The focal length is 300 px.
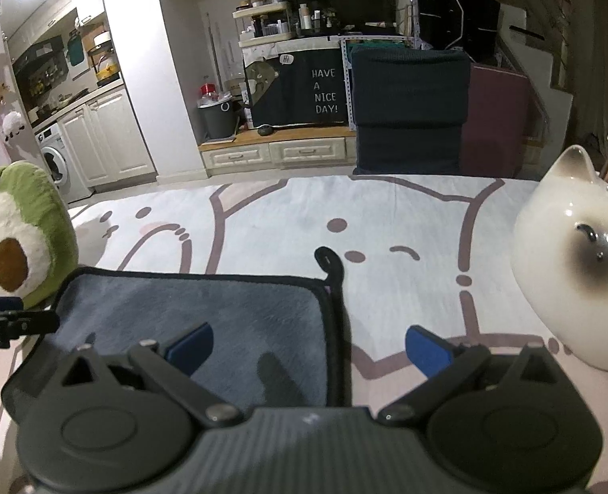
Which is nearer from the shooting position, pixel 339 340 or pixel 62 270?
pixel 339 340

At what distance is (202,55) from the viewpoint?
174.6cm

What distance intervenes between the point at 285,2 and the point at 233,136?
0.979 m

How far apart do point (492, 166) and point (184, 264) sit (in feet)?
5.951

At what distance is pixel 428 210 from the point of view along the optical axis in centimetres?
28.8

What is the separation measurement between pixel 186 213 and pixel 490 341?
342 millimetres

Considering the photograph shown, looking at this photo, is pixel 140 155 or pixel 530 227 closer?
pixel 530 227

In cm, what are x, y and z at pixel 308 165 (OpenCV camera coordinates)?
(2.6, -53.7, 191.6)

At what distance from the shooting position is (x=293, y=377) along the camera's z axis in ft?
0.563

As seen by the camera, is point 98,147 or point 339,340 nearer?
point 339,340

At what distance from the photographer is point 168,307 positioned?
0.748ft

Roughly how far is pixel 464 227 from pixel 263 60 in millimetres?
1764

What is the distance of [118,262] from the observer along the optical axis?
296 millimetres

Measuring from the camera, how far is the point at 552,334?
16.3cm

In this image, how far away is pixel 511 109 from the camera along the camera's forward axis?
3.966 feet

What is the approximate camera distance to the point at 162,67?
1.500 metres

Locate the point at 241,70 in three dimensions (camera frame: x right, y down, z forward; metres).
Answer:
(-0.473, -1.331, 1.929)

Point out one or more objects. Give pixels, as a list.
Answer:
- white ceramic cat (574, 258)
